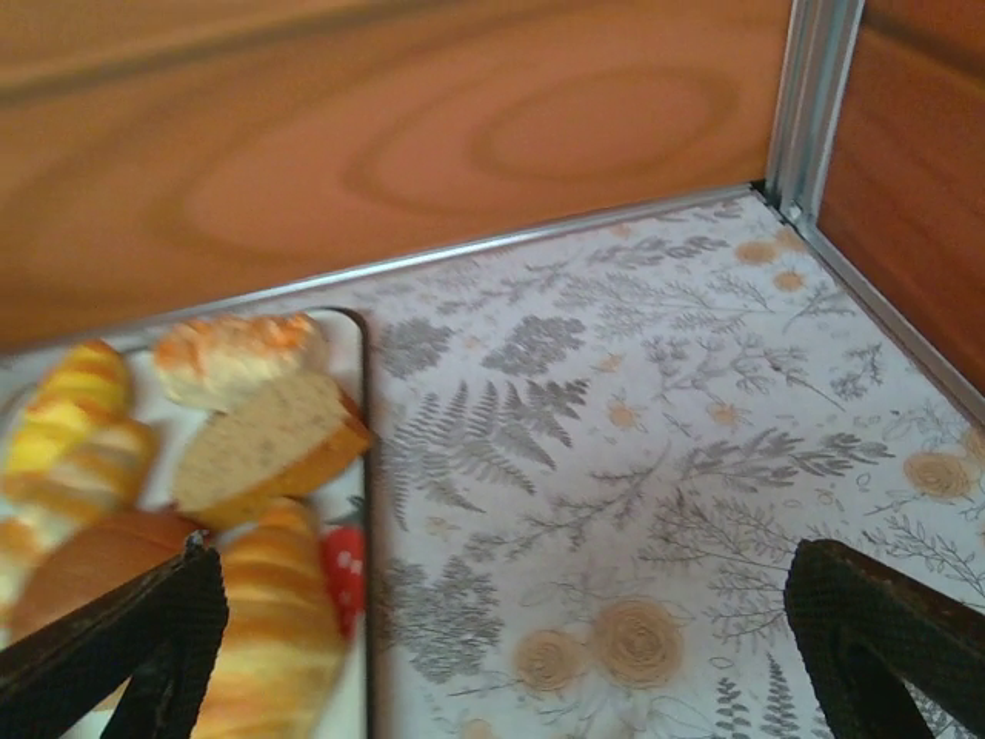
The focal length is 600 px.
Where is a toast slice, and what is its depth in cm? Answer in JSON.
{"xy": [263, 447], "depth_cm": 33.9}
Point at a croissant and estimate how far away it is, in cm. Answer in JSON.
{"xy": [279, 631], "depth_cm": 24.5}
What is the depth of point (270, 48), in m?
0.423
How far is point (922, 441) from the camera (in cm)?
30.9
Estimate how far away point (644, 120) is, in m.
0.492
